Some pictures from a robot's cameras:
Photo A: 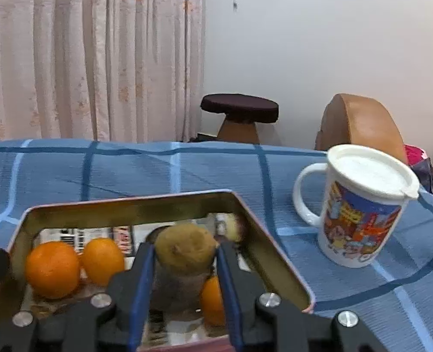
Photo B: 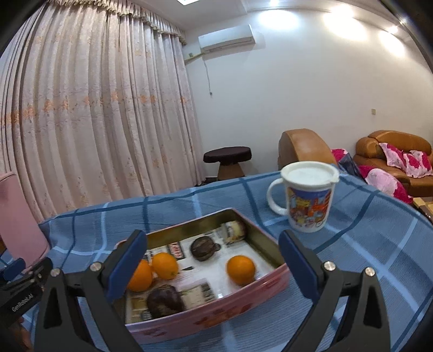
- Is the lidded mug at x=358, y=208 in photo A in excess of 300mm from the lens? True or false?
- False
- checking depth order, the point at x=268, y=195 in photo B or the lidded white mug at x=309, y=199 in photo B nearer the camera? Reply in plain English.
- Going with the lidded white mug at x=309, y=199 in photo B.
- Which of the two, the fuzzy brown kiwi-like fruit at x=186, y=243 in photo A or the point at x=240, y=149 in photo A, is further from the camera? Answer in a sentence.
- The point at x=240, y=149 in photo A is the farther one.
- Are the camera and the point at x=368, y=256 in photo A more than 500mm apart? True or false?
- False
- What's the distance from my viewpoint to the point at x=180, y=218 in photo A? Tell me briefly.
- About 261mm from the camera.
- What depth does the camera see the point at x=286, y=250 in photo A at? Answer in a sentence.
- Its depth is about 254mm.
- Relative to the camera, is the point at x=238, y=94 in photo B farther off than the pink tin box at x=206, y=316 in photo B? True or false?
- True
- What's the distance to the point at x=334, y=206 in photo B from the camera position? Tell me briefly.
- Looks like 245mm.
